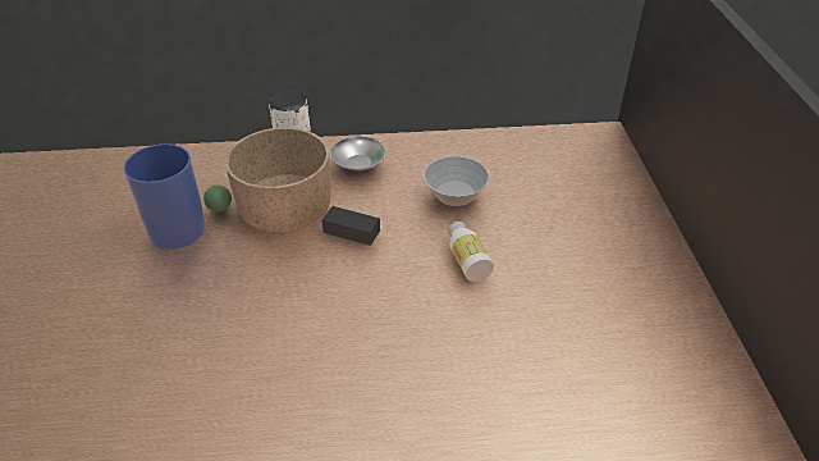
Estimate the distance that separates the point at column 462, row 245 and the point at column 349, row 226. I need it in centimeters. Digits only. 18.5
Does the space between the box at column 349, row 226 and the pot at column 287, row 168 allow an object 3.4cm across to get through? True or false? false
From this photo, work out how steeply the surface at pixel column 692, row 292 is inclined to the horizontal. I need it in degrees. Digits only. 0
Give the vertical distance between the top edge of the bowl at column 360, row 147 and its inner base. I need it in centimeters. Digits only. 2.3
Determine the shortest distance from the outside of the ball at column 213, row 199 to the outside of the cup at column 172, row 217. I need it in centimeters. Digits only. 1.1
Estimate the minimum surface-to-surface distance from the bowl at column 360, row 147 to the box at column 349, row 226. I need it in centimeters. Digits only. 10.7
